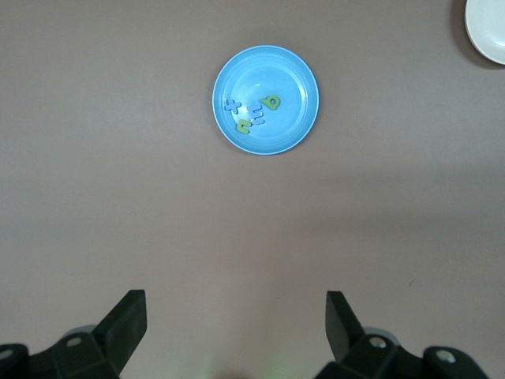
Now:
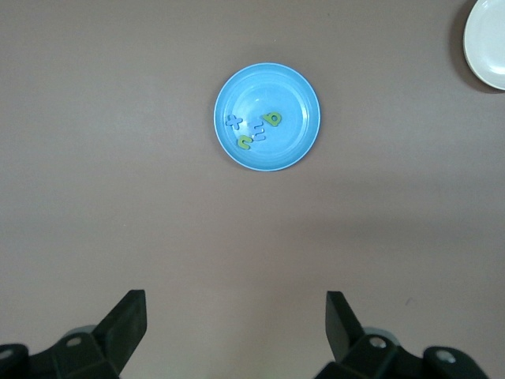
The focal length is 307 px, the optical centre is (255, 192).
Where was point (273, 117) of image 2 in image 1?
[272, 100]
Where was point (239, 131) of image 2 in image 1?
[238, 115]
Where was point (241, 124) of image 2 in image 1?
[239, 108]
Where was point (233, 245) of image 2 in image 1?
[235, 230]
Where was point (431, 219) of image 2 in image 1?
[433, 199]
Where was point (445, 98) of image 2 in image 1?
[446, 76]
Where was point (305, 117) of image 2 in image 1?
[304, 99]
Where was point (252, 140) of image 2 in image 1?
[252, 124]
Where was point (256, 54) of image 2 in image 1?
[253, 37]
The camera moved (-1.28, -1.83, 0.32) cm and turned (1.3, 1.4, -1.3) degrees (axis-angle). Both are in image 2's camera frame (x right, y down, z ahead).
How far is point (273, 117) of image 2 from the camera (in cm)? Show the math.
Same point in image 1: (272, 100)
Lens distortion: small
Without the rotation = (272, 100) rotated by (-1.3, -1.4, 1.3) degrees = (266, 108)
Parallax in y = 108 - 117 = -9 px, too small to triangulate
Estimated depth ~ 58.9 cm
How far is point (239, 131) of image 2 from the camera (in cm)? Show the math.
Same point in image 1: (238, 115)
Lens distortion: small
Without the rotation = (238, 115) rotated by (-1.3, -1.4, 1.3) degrees = (232, 122)
Parallax in y = 122 - 131 = -9 px, too small to triangulate
Estimated depth ~ 59.6 cm
